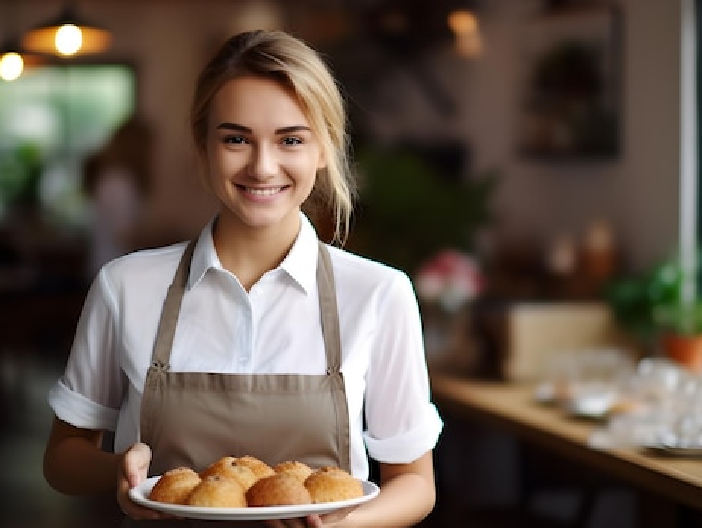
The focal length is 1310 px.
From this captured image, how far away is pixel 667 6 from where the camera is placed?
4.17 metres

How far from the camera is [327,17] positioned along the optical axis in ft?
25.5

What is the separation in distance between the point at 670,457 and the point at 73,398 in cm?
149

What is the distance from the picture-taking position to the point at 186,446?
1.85 meters

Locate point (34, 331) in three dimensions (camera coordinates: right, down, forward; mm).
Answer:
(-1613, 345, 6682)

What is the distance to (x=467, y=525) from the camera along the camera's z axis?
11.9 ft

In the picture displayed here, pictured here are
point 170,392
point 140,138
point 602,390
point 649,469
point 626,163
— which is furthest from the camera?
point 140,138

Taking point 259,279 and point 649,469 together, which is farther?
point 649,469

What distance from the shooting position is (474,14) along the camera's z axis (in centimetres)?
589

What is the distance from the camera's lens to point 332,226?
2131mm

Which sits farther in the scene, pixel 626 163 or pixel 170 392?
pixel 626 163

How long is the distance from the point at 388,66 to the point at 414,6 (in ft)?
1.62

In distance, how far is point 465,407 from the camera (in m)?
3.79

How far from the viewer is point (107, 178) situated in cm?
873

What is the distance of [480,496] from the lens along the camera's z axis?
4403mm

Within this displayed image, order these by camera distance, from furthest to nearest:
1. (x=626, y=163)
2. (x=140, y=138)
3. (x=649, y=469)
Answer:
(x=140, y=138)
(x=626, y=163)
(x=649, y=469)

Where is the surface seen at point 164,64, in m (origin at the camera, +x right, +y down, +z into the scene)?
(-1.30, -1.40, 9.22)

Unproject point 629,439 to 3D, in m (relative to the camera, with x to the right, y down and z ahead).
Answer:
(0.64, 0.41, 3.00)

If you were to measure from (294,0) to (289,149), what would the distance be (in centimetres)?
711

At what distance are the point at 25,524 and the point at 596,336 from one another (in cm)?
234

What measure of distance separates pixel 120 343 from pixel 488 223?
3.29 m

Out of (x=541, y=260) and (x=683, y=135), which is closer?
(x=683, y=135)

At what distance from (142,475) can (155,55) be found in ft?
25.5
